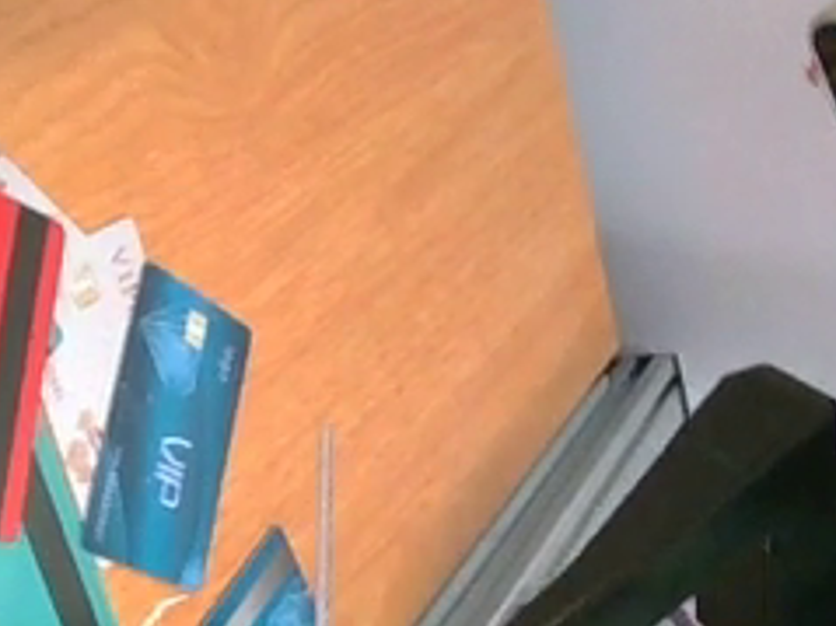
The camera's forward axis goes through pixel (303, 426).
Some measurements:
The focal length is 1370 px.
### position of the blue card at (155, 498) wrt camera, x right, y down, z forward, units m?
(-0.042, 0.020, 0.393)

